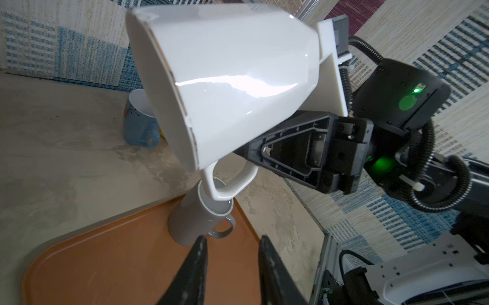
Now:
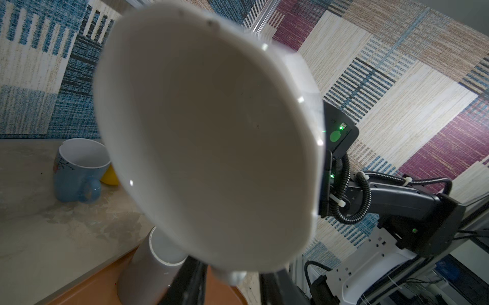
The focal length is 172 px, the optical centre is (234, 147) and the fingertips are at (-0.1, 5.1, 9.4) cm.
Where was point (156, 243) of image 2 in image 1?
[203, 193]
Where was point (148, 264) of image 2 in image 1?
[195, 209]
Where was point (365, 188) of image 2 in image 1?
[463, 176]
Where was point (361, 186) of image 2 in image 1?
[456, 171]
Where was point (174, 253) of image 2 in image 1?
[219, 206]
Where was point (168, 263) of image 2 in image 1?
[214, 212]
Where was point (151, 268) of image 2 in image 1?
[198, 212]
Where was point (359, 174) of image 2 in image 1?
[454, 158]
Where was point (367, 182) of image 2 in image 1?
[468, 170]
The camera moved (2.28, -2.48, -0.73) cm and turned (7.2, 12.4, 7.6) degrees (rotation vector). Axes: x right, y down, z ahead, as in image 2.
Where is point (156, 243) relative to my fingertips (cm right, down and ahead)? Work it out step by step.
Same point in image 1: (203, 193)
Lens distortion: small, but non-square pixels can throw off triangulation
Depth by eye ≈ 27.1 cm
Right of the camera ≈ -12.4 cm
Down from the camera ≈ 14.3 cm
Offset = (right, down, depth) - fingertips = (-12.4, 14.3, 27.1) - (-0.1, 5.1, 9.4) = (-12.3, 9.2, 17.7) cm
Between the fingers? no
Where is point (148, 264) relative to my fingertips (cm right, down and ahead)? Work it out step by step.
Same point in image 1: (195, 209)
Lens distortion: small, but non-square pixels can throw off triangulation
Depth by eye ≈ 25.9 cm
Right of the camera ≈ -13.0 cm
Down from the camera ≈ 16.6 cm
Offset = (right, down, depth) - fingertips = (-13.0, 16.6, 25.9) - (-0.1, 5.1, 9.4) = (-12.9, 11.5, 16.5) cm
Between the fingers? no
